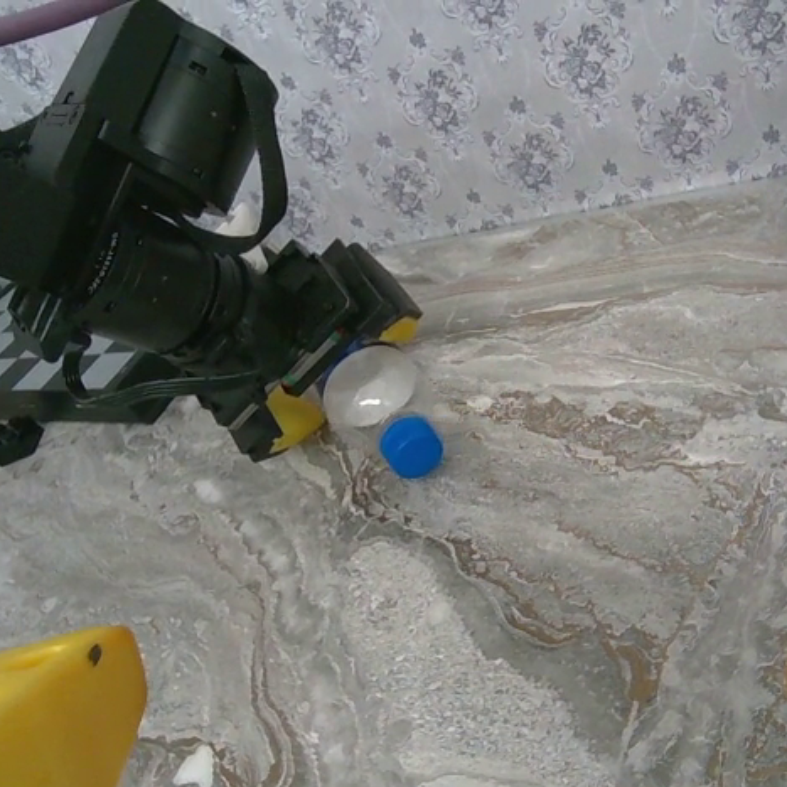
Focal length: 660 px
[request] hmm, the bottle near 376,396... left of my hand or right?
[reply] Left.
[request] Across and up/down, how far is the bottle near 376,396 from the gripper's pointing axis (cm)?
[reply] Left by 4.7 cm, down by 8.4 cm.
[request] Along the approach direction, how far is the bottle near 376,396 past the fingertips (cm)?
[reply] 27.4 cm.
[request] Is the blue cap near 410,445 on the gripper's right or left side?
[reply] Left.
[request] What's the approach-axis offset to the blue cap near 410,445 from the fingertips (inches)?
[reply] 9.3 in.
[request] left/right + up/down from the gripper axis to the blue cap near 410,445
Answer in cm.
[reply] Left by 2.6 cm, down by 9.6 cm.
